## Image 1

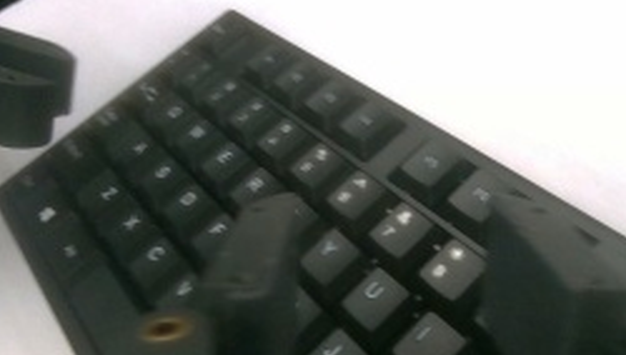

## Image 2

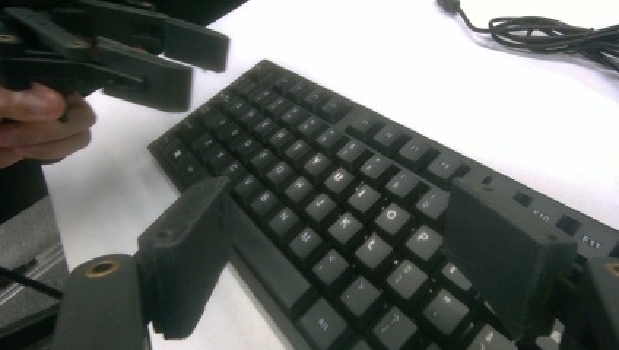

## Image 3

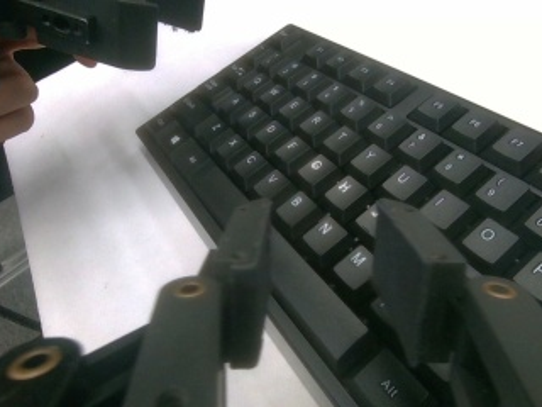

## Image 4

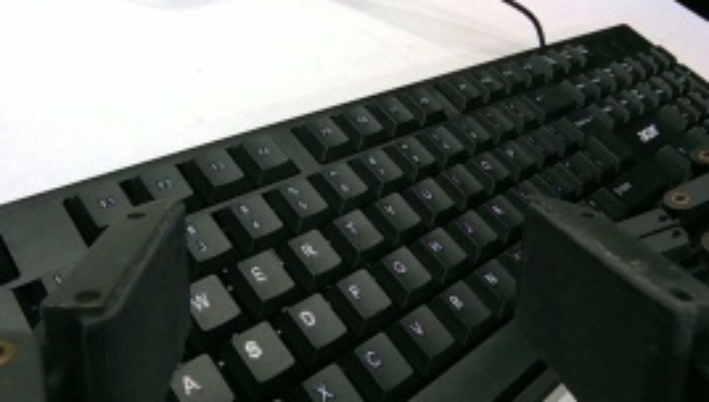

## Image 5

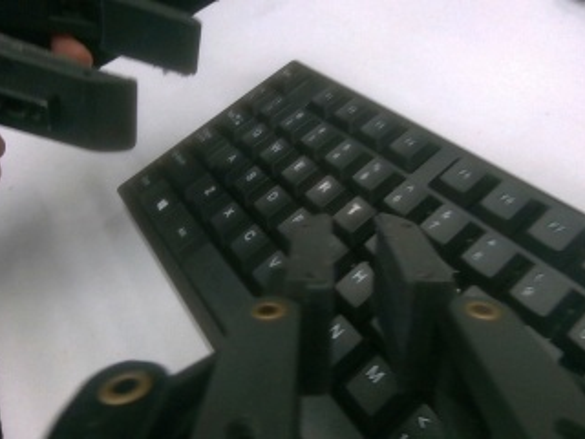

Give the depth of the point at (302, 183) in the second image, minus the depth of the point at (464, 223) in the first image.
0.037 m

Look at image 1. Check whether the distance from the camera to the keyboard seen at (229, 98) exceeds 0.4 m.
no

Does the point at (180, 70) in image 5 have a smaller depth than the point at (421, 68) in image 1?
yes

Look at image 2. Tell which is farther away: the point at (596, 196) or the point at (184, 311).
the point at (596, 196)

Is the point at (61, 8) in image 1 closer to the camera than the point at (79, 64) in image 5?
no

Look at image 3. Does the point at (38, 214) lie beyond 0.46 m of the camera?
no

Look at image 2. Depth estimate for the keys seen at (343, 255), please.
approx. 0.155 m

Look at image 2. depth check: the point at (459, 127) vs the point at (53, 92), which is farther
the point at (459, 127)

